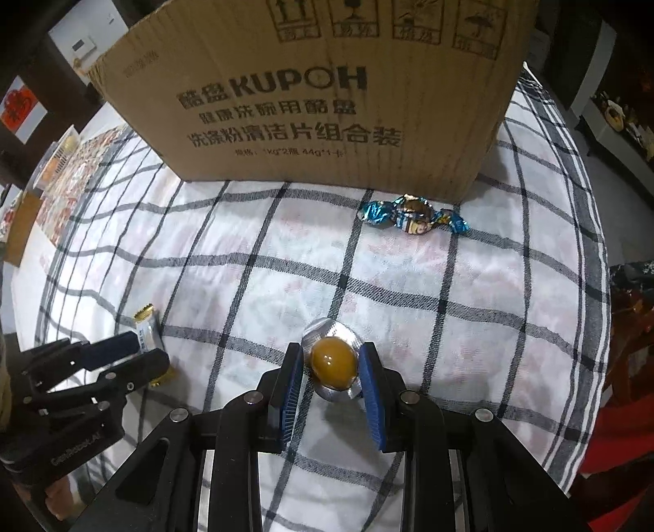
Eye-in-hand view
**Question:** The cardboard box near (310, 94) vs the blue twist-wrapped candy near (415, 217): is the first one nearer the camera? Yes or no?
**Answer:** Yes

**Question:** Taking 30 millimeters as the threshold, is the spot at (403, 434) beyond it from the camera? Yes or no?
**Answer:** Yes

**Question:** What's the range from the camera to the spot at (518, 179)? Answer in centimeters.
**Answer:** 15.0 centimeters

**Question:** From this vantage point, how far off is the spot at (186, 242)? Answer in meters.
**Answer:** 0.174 meters

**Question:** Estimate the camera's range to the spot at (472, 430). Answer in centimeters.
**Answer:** 6.2 centimeters

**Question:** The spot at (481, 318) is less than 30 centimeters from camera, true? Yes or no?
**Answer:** Yes

